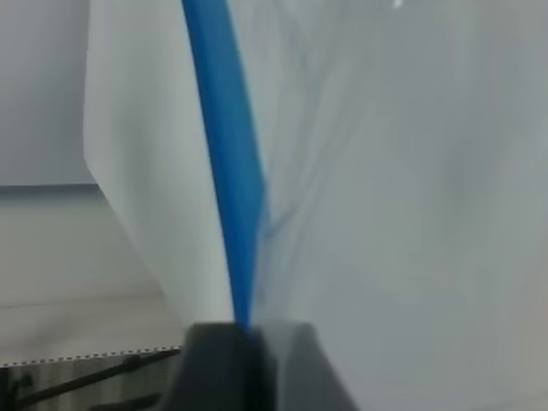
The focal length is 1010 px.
Q1. The surface at (291, 346) vs the surface at (34, 234), which is nearer the lens? Answer in a sentence.
A1. In the depth comparison of the surface at (291, 346) and the surface at (34, 234), the closer one is the surface at (291, 346).

Q2. what is distance between the surface at (326, 182) and the surface at (291, 346)
Answer in a sentence.
A2. The actual distance between the surface at (326, 182) and the surface at (291, 346) is close to 31.4 cm.

Q3. What's the distance to the surface at (435, 81) from the camera position? Answer in a sentence.
A3. The camera is separated from the surface at (435, 81) by 35.9 cm.

Q4. What's the camera depth reading for the surface at (20, 44)? Answer in a sentence.
A4. The distance between the lens and the surface at (20, 44) is 82.6 cm.

Q5. How far does the camera sit from the surface at (523, 161)? Answer in a sentence.
A5. Measured from the camera, the surface at (523, 161) is 32.0 cm away.

